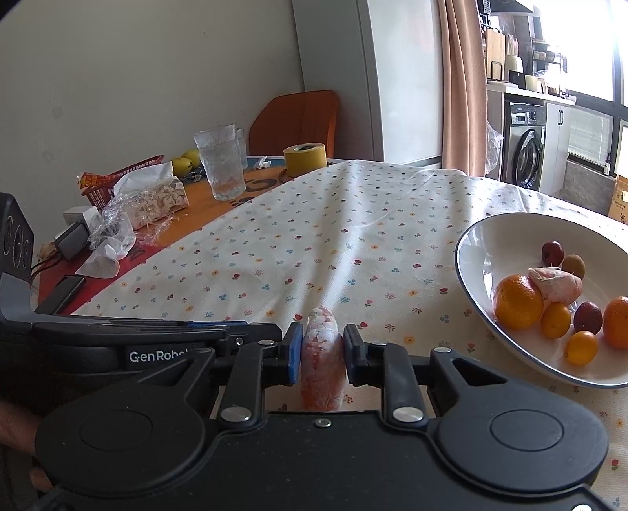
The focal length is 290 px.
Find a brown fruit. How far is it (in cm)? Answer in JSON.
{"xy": [572, 265], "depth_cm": 19.1}
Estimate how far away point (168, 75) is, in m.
0.91
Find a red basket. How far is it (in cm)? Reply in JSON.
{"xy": [99, 195], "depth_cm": 52.1}
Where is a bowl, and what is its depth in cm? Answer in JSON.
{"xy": [498, 247], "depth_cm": 23.5}
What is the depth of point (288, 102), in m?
1.15
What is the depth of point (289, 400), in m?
0.16
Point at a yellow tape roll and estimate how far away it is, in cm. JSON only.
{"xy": [304, 158], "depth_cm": 51.4}
